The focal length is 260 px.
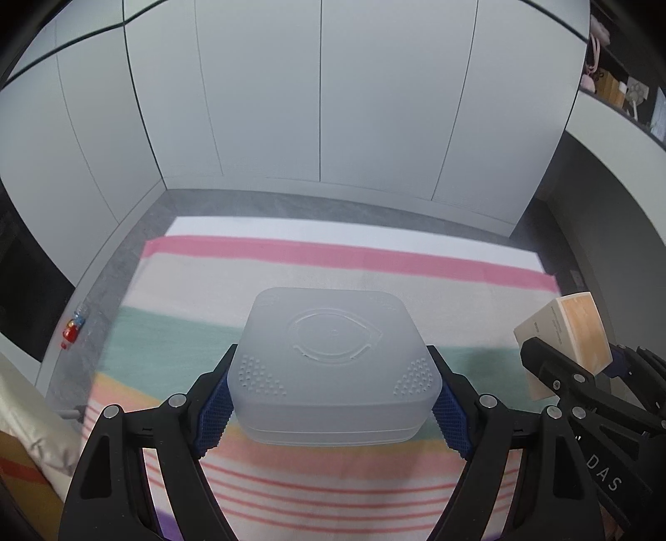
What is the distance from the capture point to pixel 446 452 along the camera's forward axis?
0.520ft

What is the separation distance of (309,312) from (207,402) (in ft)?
0.196

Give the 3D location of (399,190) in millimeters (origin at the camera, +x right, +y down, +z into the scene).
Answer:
(276, -368, 970)

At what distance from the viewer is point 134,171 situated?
2.904ft

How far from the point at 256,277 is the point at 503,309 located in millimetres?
274

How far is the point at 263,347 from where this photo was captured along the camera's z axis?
0.097 m

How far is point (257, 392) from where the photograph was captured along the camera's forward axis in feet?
0.264

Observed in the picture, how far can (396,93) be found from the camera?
64.9 centimetres

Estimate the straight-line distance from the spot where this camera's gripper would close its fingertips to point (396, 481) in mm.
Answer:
130

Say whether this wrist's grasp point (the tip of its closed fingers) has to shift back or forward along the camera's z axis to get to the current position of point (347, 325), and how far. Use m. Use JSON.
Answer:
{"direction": "back", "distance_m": 0.021}

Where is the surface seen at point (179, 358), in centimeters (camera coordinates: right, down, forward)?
(-14.2, 7.2, 19.9)

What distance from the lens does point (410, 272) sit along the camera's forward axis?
265 mm

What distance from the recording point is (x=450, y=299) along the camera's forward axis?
0.247 meters

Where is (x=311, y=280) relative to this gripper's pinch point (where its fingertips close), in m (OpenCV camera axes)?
(-0.019, -0.035, 0.125)

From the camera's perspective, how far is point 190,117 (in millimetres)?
805

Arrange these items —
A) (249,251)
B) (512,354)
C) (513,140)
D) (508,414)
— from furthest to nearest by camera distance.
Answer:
1. (513,140)
2. (249,251)
3. (512,354)
4. (508,414)

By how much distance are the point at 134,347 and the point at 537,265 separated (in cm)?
51.5

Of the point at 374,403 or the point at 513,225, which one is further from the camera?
the point at 513,225

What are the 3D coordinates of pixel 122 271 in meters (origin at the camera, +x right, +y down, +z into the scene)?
(-0.893, -0.043, 0.822)

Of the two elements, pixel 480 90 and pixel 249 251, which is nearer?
pixel 249 251

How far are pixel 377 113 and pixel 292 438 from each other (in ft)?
3.003

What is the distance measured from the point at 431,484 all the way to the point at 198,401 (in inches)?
7.41

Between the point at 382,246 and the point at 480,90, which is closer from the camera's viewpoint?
the point at 382,246

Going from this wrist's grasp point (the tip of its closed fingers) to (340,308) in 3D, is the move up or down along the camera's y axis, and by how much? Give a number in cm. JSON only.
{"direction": "up", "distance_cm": 2.2}

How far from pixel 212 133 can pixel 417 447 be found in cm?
118.8

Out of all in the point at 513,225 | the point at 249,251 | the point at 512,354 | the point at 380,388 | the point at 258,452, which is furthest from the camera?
the point at 513,225

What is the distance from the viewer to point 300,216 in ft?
3.299
